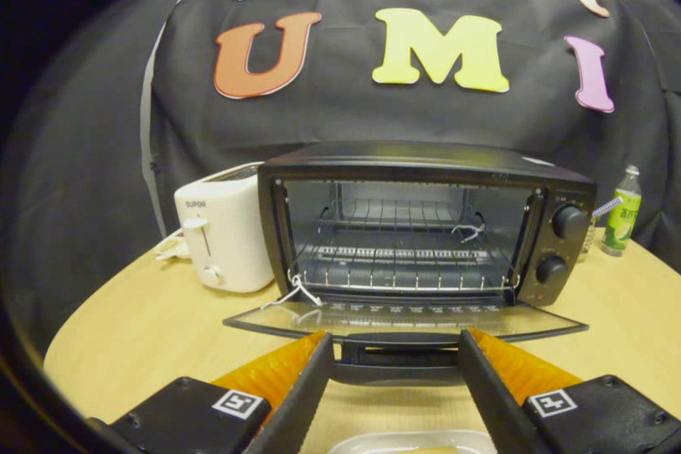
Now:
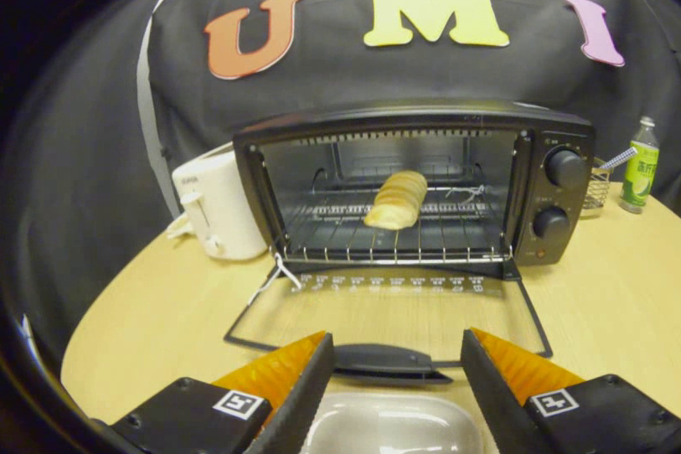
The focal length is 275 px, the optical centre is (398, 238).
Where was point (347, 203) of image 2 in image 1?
[354, 244]
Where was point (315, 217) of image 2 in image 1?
[320, 256]
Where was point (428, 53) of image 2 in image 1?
[432, 94]
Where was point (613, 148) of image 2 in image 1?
[595, 193]
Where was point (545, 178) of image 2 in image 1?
[552, 232]
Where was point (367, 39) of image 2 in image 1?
[375, 75]
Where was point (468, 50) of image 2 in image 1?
[470, 94]
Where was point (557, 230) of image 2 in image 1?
[557, 276]
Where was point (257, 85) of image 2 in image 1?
[260, 109]
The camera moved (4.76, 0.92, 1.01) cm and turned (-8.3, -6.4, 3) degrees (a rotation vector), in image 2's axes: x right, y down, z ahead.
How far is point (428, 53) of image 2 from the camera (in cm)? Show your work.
In image 1: (432, 94)
Lens distortion: too large to triangulate
Estimated depth ≈ 46.6 cm
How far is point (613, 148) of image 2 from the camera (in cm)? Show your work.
In image 1: (595, 193)
Lens distortion: too large to triangulate
Estimated depth ≈ 54.2 cm
